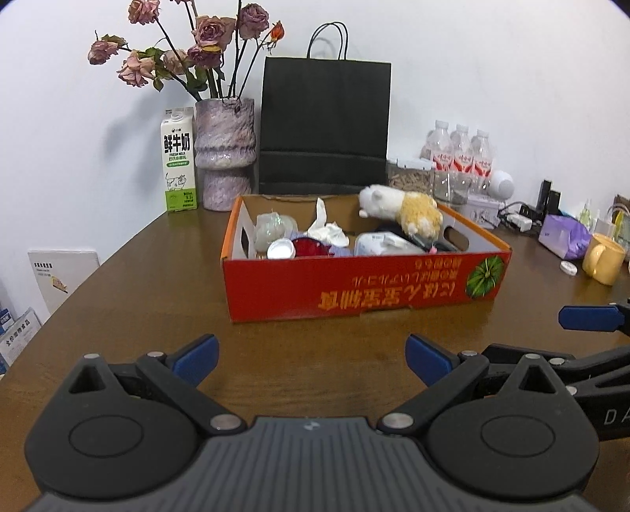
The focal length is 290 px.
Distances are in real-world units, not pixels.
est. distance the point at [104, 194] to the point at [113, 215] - 0.071 metres.
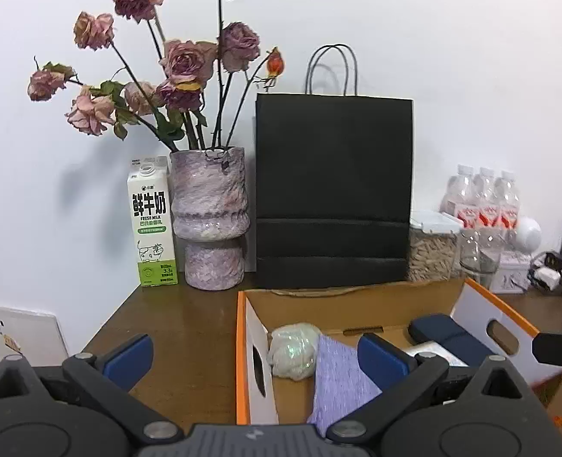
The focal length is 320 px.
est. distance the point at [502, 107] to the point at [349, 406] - 0.686 metres.
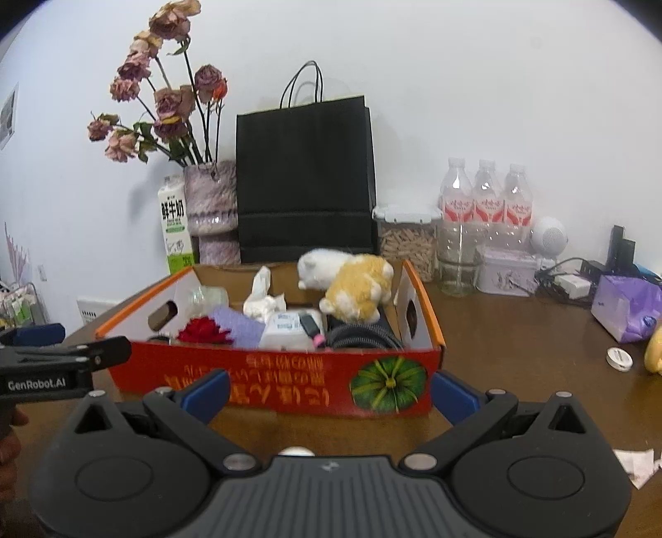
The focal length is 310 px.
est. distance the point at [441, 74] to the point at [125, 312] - 0.666 metres.
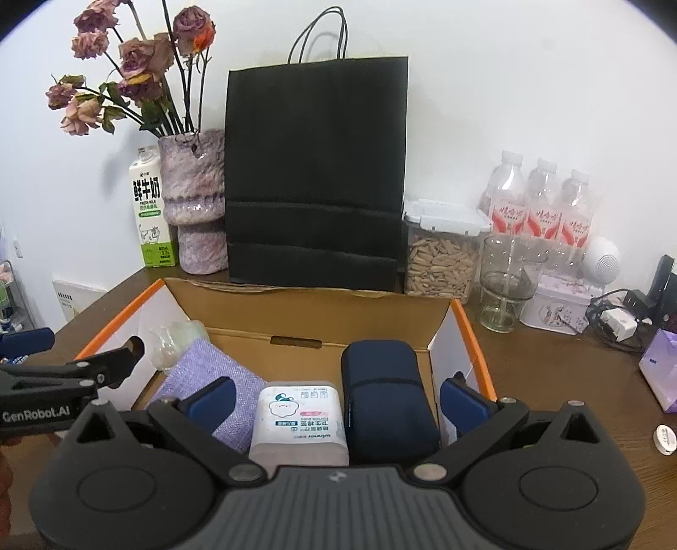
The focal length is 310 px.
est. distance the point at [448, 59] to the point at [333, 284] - 0.394 metres.
